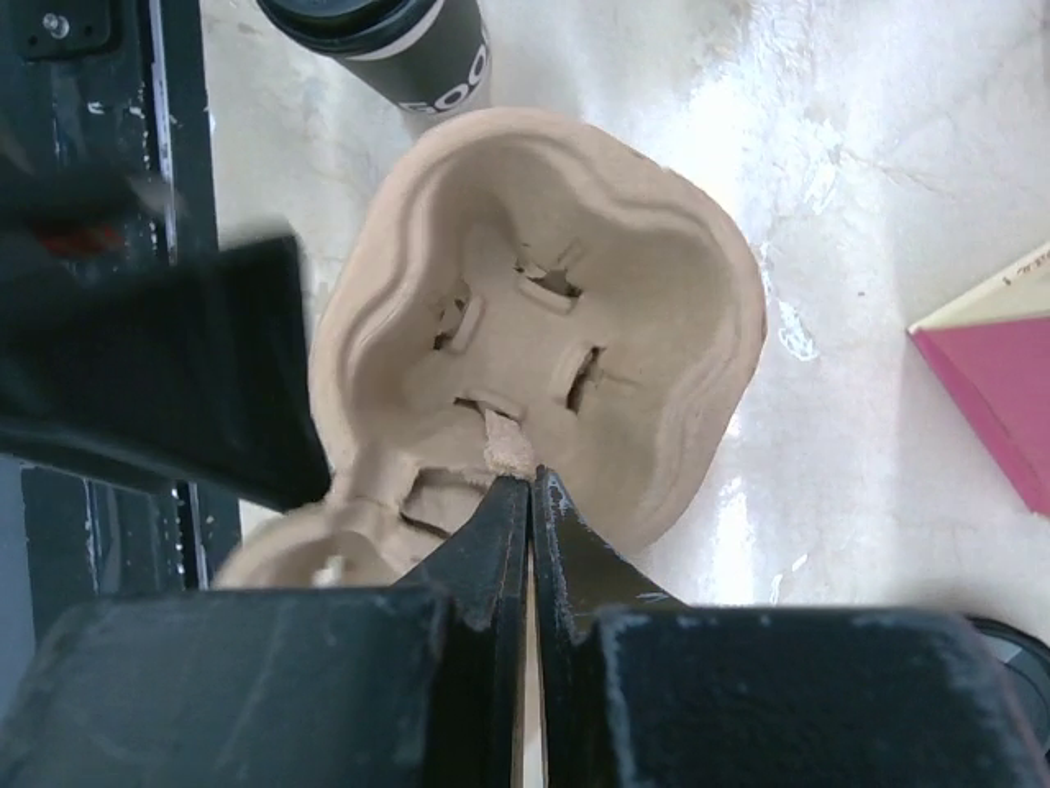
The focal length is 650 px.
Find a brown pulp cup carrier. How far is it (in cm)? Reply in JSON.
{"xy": [542, 278], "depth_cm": 19.2}
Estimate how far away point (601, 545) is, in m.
0.096
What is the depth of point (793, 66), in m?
0.323
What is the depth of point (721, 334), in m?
0.173
